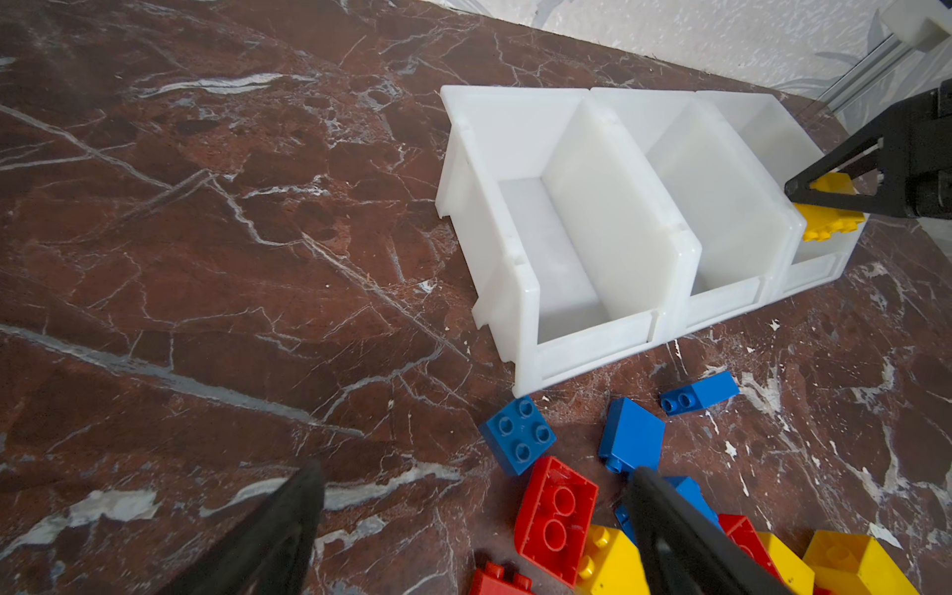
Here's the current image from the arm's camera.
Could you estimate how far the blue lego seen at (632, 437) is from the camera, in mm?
217 mm.
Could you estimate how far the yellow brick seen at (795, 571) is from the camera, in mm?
206 mm.
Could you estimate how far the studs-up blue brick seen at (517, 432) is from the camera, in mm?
195 mm.
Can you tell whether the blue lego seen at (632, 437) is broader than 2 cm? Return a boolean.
True
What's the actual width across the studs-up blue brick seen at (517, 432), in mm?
35 mm.
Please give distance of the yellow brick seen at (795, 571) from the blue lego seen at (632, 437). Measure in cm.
12.1 cm.
